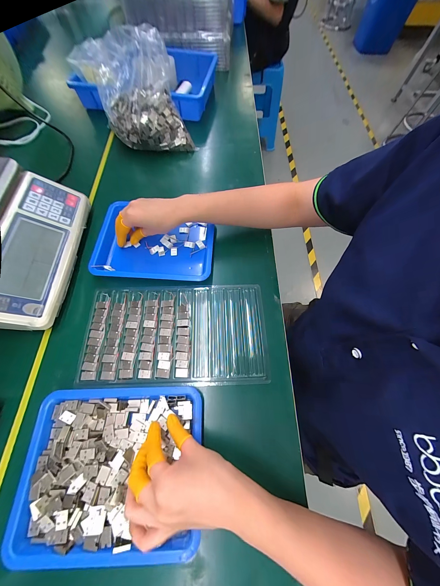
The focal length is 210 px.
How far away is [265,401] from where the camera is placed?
1.027 feet

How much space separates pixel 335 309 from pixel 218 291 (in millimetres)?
192

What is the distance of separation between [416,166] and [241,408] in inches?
13.47

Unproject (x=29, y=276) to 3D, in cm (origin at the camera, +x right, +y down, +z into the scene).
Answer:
(-30.1, -2.7, 33.4)

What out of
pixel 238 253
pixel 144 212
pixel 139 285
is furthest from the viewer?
pixel 238 253

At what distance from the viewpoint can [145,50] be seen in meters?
0.458

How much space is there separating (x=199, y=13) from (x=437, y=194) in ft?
2.816

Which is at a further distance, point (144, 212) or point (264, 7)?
point (264, 7)

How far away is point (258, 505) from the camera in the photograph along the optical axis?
8.05 inches

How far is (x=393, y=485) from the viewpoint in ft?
0.574

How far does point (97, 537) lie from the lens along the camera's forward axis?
0.235 m

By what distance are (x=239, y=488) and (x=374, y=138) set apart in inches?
100.50

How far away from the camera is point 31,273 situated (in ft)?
1.105

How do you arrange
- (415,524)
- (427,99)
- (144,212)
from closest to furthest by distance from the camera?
(415,524) < (144,212) < (427,99)

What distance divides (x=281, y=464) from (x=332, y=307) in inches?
8.59

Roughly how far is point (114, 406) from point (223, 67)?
983 mm

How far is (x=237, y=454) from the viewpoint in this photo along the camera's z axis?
29.3 centimetres

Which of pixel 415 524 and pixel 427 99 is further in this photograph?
pixel 427 99

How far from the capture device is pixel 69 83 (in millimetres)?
564

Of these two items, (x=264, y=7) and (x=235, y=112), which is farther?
(x=264, y=7)

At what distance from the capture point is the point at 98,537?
23.5cm

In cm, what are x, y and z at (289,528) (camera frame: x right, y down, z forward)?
(6.6, 22.3, 20.1)

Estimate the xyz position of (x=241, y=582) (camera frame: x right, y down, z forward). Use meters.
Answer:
(0.024, 0.331, 0.241)
